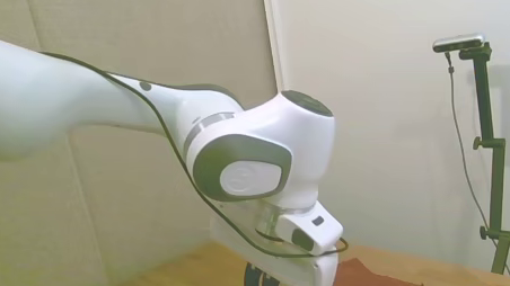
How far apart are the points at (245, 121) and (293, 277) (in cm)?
23.2
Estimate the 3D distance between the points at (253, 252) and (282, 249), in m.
0.051
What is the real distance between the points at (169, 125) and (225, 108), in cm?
8.2
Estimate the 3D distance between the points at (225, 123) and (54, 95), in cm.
16.4
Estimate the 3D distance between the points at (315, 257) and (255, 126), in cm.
18.7
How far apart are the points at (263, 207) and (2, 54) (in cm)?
30.8
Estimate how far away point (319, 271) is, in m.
0.569
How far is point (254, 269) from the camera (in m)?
0.644
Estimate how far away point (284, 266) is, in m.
0.604
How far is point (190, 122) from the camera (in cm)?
52.1
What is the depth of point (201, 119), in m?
0.510
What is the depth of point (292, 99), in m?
0.513
